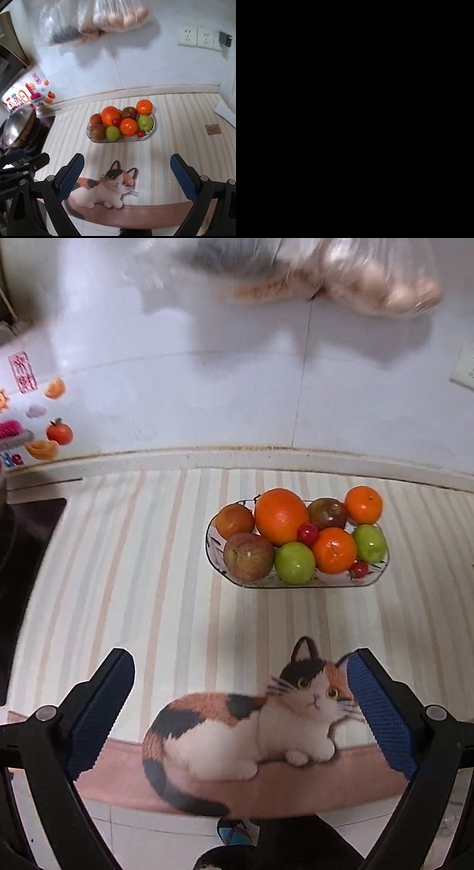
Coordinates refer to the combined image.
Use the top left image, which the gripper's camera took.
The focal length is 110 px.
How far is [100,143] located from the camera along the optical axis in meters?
0.43

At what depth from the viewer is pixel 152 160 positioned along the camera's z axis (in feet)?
1.10

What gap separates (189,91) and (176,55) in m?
0.21

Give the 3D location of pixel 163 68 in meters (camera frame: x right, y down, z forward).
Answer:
(0.195, -0.219, 0.429)

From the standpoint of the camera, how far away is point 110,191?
0.983 ft

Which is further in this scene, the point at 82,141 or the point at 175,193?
the point at 82,141

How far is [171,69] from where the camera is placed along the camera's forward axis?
423mm

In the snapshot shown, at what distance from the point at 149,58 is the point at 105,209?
1.885 feet

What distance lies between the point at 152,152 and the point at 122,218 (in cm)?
24.2

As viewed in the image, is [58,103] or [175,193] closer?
[175,193]

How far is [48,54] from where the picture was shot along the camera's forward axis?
0.40m

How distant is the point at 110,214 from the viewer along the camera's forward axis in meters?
0.25

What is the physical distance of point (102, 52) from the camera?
402 mm

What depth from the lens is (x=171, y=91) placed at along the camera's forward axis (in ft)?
1.65

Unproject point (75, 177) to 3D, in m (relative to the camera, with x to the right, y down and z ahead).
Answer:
(-0.043, 0.058, 0.095)

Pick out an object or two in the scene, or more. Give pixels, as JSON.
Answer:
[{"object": "double socket", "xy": [196, 37]}, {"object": "clear plastic bag", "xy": [109, 20]}]

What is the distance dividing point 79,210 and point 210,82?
2.655 feet
